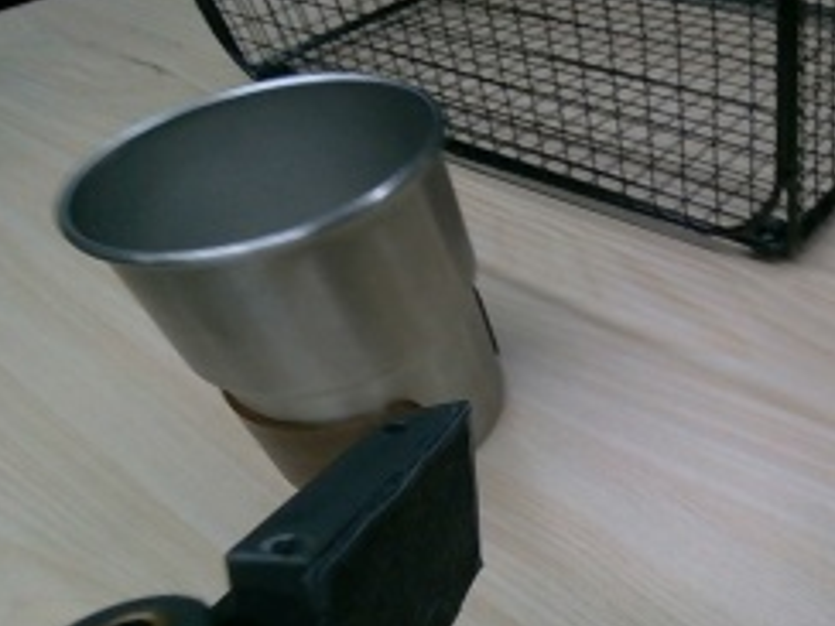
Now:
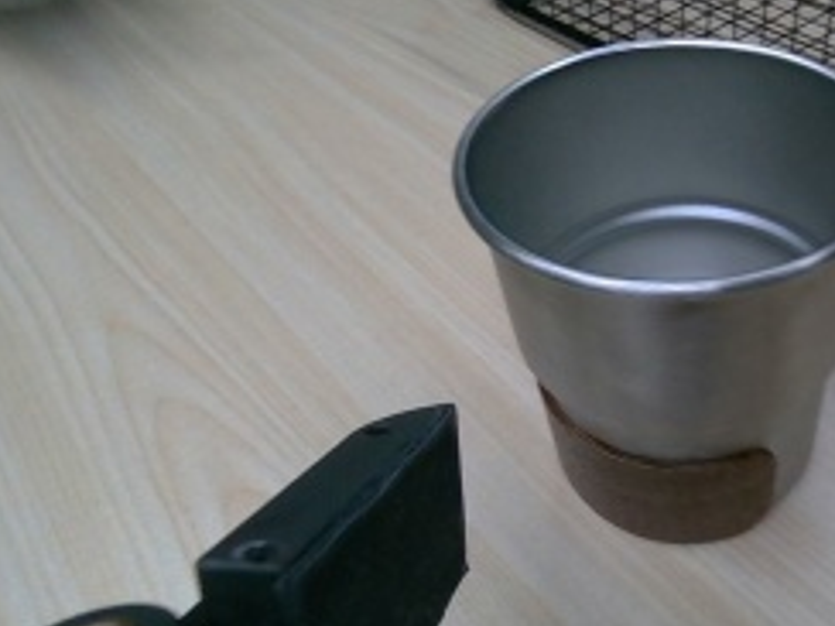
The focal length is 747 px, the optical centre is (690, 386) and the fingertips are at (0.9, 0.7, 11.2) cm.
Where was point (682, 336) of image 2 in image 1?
[295, 290]
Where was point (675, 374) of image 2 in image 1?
[305, 332]
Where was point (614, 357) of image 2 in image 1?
[252, 331]
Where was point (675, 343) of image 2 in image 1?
[292, 299]
